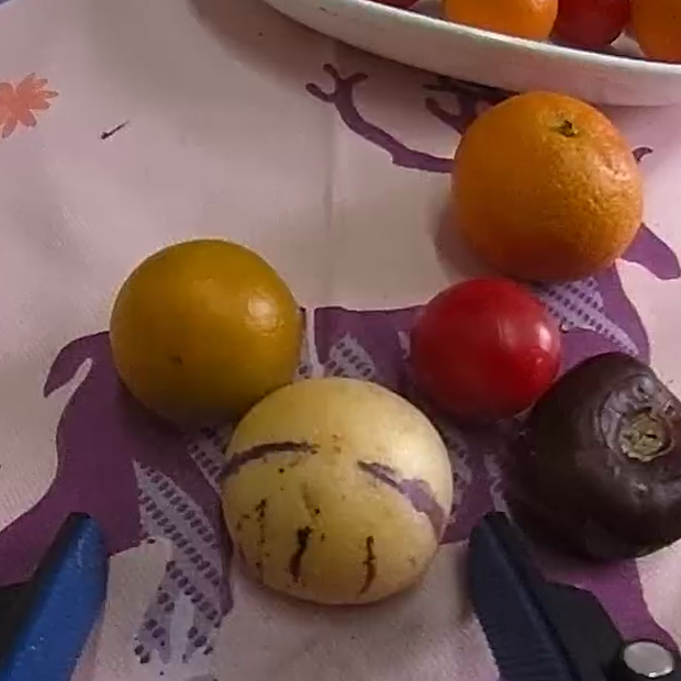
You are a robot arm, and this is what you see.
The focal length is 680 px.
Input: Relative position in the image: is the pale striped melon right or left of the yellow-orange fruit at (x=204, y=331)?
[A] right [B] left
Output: [A]
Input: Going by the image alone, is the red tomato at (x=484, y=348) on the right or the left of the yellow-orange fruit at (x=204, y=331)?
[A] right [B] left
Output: [A]
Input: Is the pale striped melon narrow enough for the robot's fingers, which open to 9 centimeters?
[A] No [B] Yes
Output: [B]
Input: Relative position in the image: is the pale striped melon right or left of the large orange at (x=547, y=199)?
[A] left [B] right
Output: [A]
